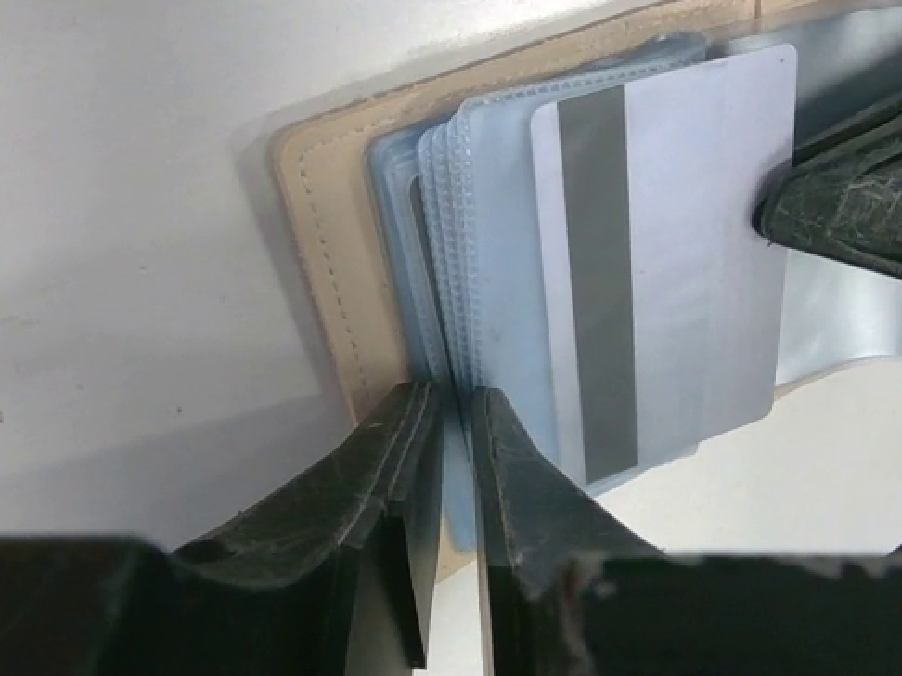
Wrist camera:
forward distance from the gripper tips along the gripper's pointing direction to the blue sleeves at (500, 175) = 21 mm
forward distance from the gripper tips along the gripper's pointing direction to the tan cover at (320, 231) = 13 mm
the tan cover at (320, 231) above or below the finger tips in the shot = above
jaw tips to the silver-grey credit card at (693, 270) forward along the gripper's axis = 28 mm
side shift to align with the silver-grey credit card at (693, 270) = 47 mm to the right
